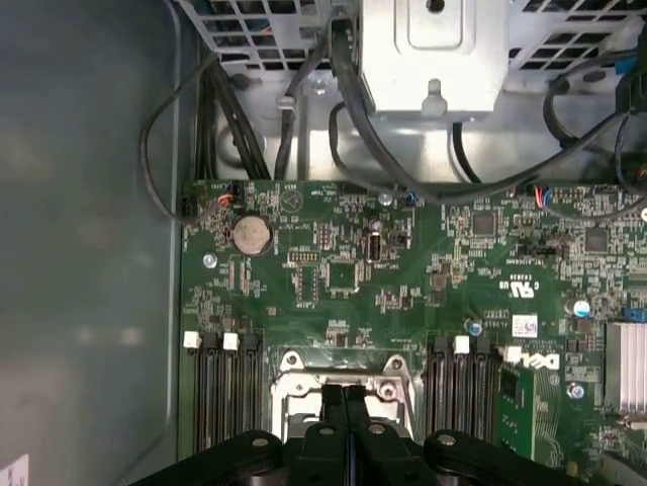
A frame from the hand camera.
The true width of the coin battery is 2.0 centimeters.
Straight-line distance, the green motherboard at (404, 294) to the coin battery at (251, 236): 8.7 centimeters.
